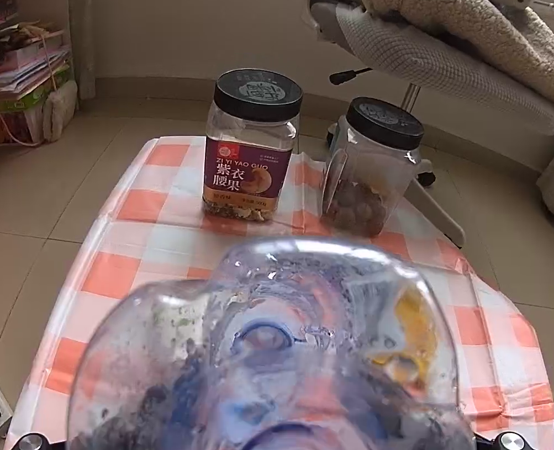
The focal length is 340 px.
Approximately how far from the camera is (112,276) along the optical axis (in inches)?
13.48

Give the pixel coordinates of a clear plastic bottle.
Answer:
(272, 427)

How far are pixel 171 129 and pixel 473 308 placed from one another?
1018 millimetres

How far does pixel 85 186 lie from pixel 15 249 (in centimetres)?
26.3

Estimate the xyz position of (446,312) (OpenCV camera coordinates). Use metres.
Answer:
(0.216, 0.105, 0.385)

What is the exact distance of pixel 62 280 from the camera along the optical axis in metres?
0.619

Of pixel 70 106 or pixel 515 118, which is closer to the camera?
pixel 515 118

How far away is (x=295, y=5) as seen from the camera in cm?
99.8

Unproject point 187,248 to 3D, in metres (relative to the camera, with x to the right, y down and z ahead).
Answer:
(-0.104, 0.026, 0.386)

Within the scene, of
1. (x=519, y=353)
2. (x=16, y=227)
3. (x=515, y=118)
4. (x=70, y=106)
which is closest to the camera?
(x=519, y=353)

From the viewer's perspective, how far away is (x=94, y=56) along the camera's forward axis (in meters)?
1.081

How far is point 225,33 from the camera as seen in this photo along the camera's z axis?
1.076 meters

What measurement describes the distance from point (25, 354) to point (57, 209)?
40.4cm

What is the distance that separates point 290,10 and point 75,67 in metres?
0.784

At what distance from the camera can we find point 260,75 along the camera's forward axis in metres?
0.364

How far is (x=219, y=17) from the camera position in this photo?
3.382ft

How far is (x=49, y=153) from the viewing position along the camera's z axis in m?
0.918

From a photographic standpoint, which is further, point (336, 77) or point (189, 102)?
point (189, 102)
